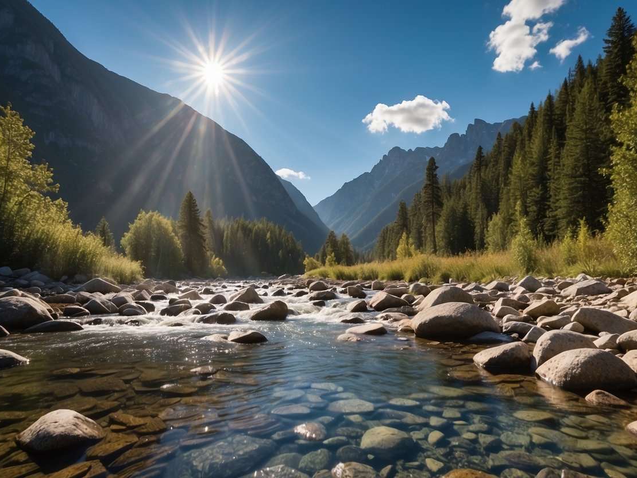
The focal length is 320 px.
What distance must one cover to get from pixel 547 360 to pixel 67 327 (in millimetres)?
8396

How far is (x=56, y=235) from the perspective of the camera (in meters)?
13.3

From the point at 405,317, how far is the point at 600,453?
5523 millimetres

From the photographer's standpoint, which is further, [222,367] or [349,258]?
[349,258]

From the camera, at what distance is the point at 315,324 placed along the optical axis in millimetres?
7791

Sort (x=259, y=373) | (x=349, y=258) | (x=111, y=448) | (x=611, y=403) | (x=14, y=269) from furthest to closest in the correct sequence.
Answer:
(x=349, y=258)
(x=14, y=269)
(x=259, y=373)
(x=611, y=403)
(x=111, y=448)

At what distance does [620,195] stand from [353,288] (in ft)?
30.2

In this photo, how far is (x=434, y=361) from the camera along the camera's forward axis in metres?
4.51

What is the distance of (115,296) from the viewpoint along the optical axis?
396 inches

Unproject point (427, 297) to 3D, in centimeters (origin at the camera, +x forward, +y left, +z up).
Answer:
(834, -275, -148)

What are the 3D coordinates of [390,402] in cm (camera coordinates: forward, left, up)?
(312, -68, -156)

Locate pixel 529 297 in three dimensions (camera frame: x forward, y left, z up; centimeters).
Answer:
(856, -542, -152)

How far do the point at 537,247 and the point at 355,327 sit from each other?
14.7m

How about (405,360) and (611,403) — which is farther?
(405,360)

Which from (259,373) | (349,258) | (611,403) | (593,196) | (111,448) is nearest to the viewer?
(111,448)

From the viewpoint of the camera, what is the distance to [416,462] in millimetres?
2125

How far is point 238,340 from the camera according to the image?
5.75m

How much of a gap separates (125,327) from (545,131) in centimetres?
5309

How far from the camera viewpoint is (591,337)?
4.36 metres

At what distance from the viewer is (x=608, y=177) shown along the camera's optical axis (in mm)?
28431

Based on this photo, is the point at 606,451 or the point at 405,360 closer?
the point at 606,451

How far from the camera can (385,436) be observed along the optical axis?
245 cm

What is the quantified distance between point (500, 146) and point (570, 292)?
232 feet
